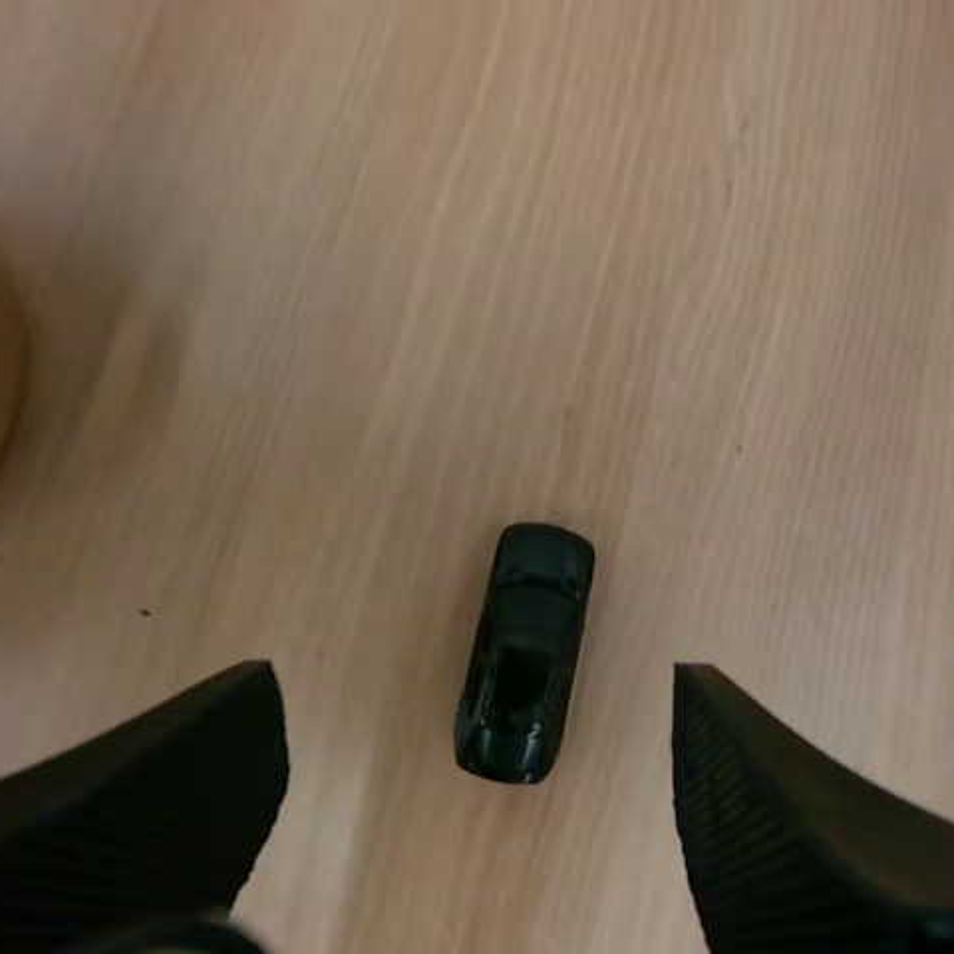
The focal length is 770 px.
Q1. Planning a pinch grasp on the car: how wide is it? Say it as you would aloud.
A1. Three centimetres.

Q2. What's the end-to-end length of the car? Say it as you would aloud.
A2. Seven centimetres.

